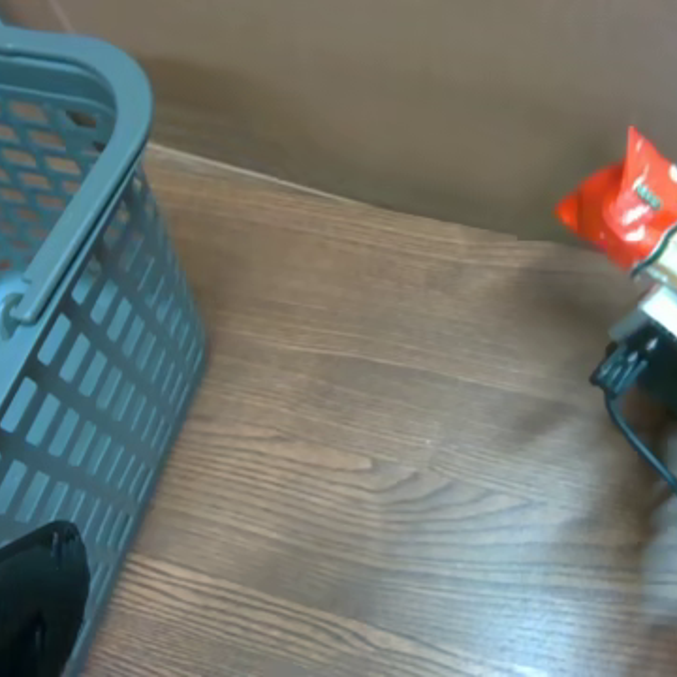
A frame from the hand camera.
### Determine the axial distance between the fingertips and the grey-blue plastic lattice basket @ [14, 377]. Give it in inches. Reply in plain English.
Depth-wise, along the approach, the grey-blue plastic lattice basket @ [14, 377] lies in front of the fingers by 6.4in.

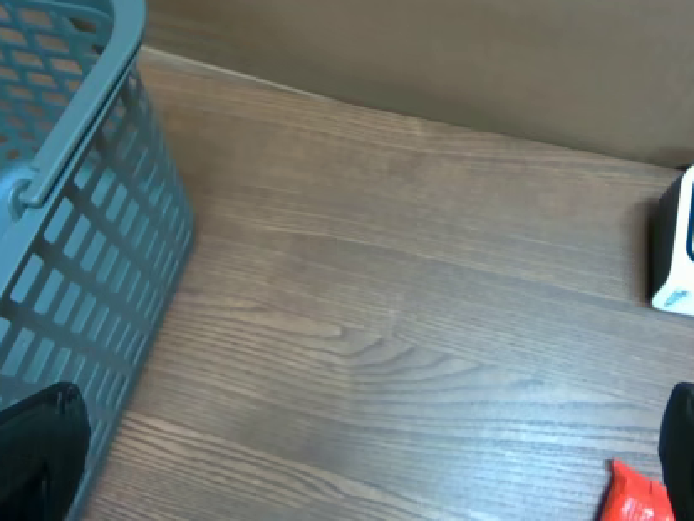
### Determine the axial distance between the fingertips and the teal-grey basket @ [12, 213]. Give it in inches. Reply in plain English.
Depth-wise, along the approach, the teal-grey basket @ [12, 213] lies in front of the fingers by 7.0in.

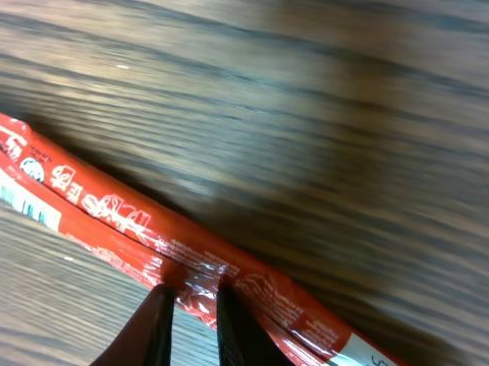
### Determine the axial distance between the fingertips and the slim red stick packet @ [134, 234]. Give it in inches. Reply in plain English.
Depth-wise, along the approach, the slim red stick packet @ [134, 234] lies in front of the fingers by 0.3in.

